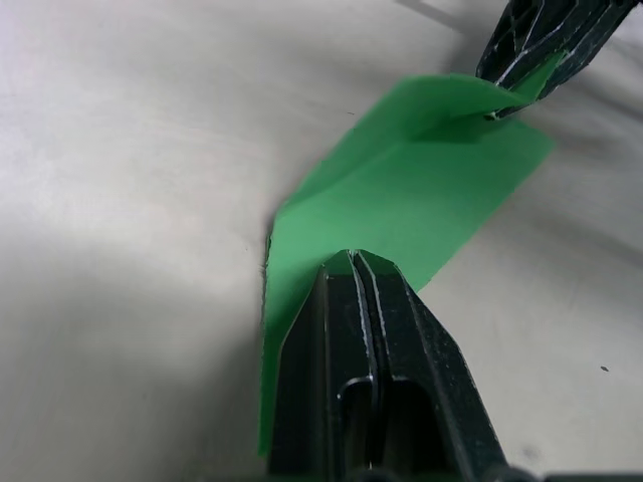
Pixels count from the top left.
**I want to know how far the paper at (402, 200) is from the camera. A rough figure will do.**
Maybe 5 inches.

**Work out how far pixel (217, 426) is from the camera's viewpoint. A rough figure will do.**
I'd estimate 3 inches.

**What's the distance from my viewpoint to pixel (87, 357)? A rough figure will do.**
About 3 inches.

